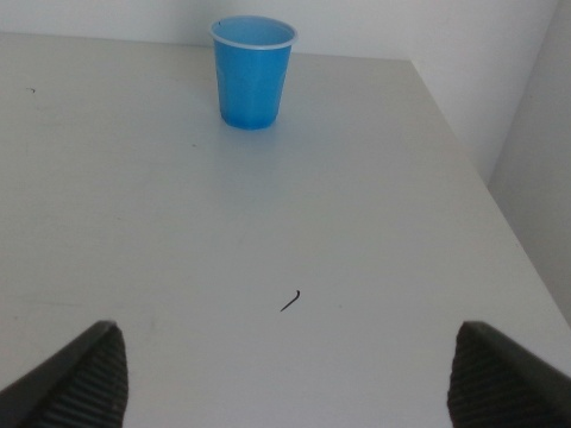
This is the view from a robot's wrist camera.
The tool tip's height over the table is 0.13 m.
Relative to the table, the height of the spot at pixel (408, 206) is 0.00 m.
